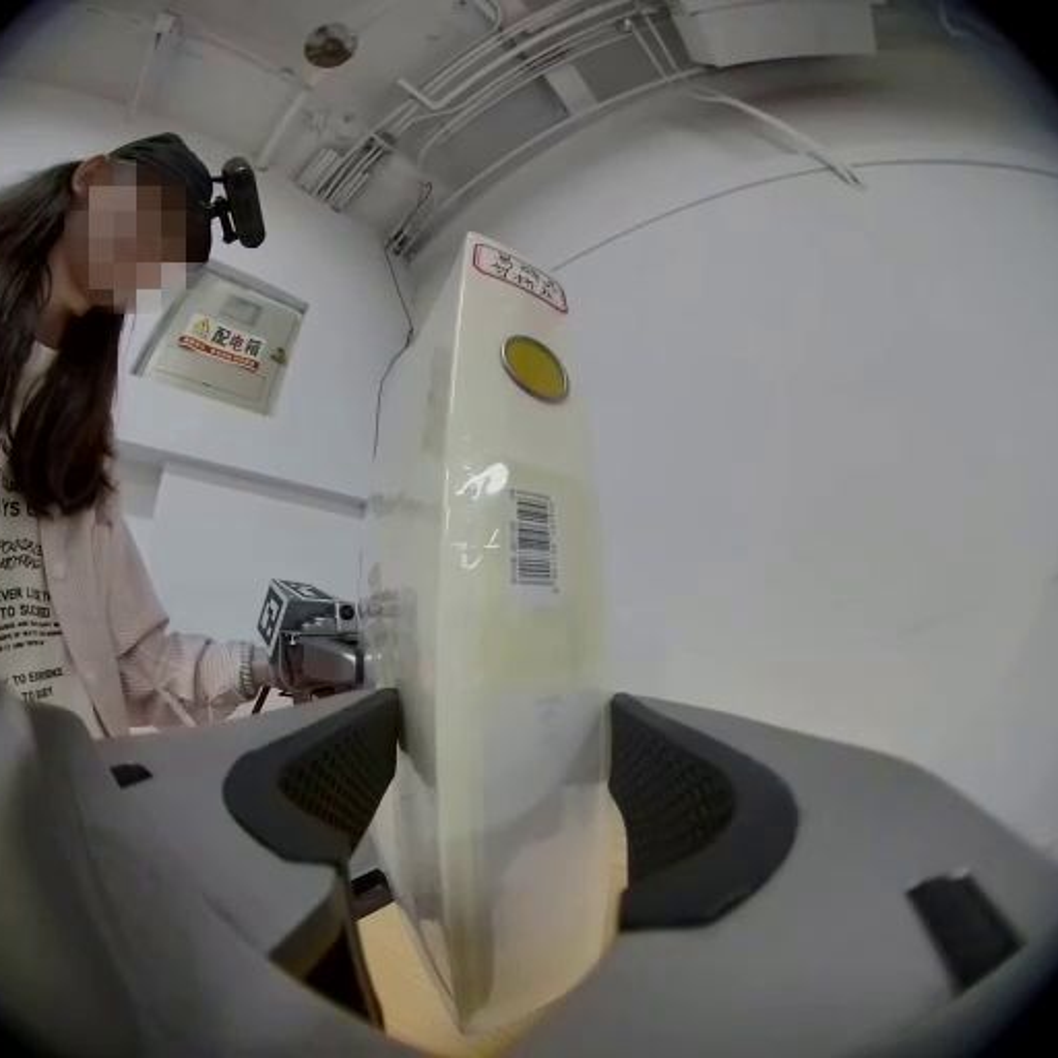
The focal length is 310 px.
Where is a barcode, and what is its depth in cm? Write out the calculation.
Location: (534, 567)
Endpoints: (534, 494), (534, 585)
Apparent size = 585 - 494 = 91 px
True size ≈ 2.9 cm
Depth = focal length · true size / apparent size = 310 · 2.9 / 91 = 9.9 cm
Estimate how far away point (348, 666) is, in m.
0.219
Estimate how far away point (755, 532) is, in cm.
45.8
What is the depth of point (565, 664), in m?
0.096
